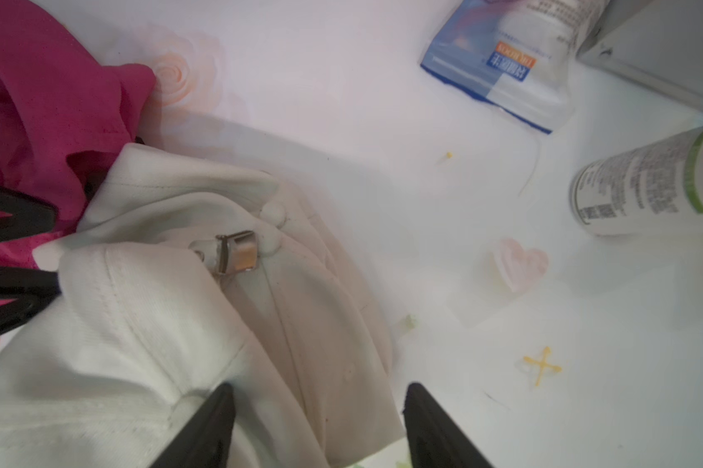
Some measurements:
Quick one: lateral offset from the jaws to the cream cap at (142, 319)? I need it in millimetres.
It comes to 55 mm to the left.

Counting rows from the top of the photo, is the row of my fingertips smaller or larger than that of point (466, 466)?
The row number is smaller for the fingertips.

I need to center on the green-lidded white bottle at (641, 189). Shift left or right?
Right for the green-lidded white bottle at (641, 189).

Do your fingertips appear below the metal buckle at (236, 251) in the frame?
Yes.

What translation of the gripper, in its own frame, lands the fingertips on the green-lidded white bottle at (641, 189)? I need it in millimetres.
In the end effector's own frame, reaching the green-lidded white bottle at (641, 189) takes a move of 167 mm to the right, 42 mm up and 79 mm forward.

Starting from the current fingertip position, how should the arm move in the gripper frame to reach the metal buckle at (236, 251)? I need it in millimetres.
Move 37 mm to the left, 26 mm up and 43 mm forward.

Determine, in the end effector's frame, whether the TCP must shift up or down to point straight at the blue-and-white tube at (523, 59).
In the gripper frame, the vertical direction toward the blue-and-white tube at (523, 59) is up.

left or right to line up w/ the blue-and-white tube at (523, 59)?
Pretty sure it's right.

